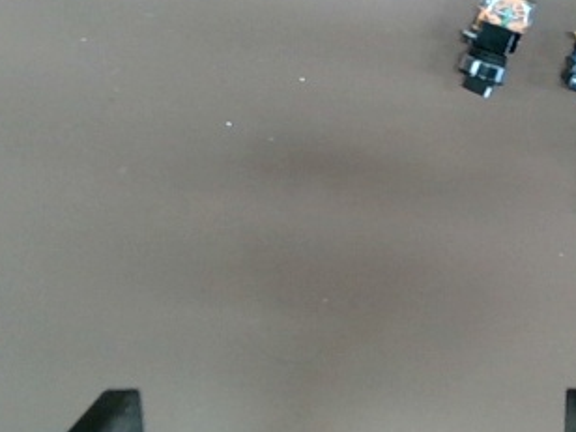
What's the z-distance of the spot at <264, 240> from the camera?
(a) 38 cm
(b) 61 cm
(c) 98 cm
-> b
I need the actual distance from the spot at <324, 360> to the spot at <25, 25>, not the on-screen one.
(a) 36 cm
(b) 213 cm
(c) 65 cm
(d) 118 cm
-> a
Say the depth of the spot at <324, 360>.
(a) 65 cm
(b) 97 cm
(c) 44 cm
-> a
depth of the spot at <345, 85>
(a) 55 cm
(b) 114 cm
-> a
